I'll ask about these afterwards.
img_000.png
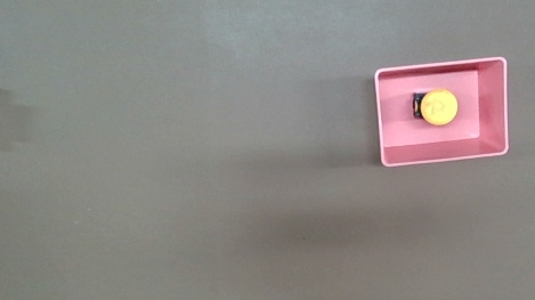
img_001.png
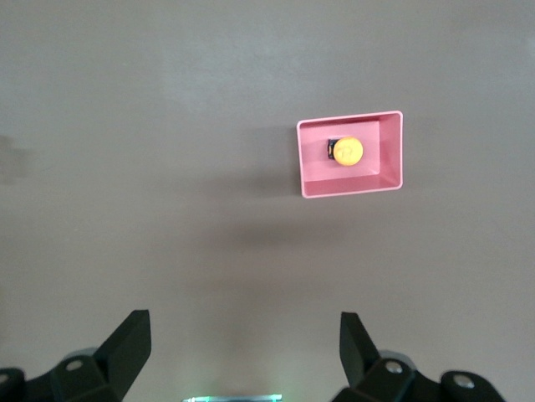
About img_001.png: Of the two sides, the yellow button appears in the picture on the right.
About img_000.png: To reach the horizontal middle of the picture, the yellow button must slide left.
